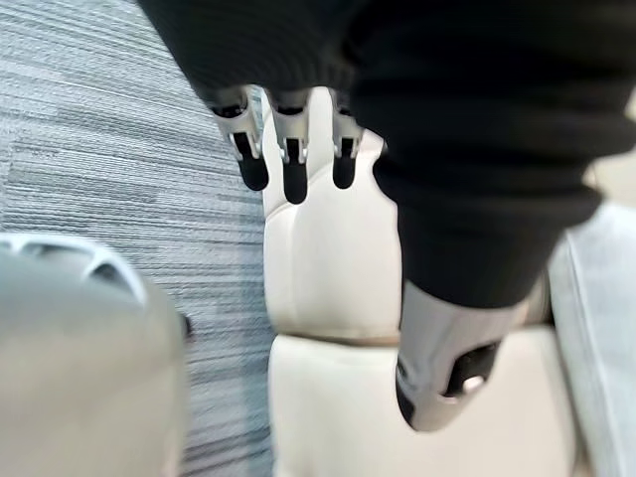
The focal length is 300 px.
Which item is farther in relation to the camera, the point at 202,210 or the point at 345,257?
the point at 202,210

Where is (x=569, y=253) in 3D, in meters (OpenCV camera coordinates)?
(0.295, 0.009, 0.364)

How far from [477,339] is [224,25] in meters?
0.09

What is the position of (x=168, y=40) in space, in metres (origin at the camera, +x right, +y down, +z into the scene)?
(-0.037, -0.048, 0.071)

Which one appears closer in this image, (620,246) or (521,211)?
(521,211)

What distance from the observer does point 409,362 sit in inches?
3.38

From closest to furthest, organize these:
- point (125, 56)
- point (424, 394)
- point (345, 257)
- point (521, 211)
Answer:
point (521, 211) < point (424, 394) < point (345, 257) < point (125, 56)

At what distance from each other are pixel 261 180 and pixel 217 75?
9.3 centimetres

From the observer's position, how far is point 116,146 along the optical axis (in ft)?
1.81

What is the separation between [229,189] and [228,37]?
600 millimetres

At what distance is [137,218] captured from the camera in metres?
0.54

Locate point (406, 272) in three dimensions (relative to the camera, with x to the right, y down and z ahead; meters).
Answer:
(0.021, 0.007, 0.078)

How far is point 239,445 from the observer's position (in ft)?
1.80

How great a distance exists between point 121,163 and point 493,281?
2.141 ft

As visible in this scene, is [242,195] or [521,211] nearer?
[521,211]

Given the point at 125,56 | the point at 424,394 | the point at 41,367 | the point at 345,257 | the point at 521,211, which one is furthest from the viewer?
the point at 125,56

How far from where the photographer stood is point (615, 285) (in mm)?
324

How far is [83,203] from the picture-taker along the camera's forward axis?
1.673 ft

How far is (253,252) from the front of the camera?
2.052ft

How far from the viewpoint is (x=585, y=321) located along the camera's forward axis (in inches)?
13.79

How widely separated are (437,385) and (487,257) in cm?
4.4

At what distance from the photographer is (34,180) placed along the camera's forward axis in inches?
19.07

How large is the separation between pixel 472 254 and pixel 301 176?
0.401ft
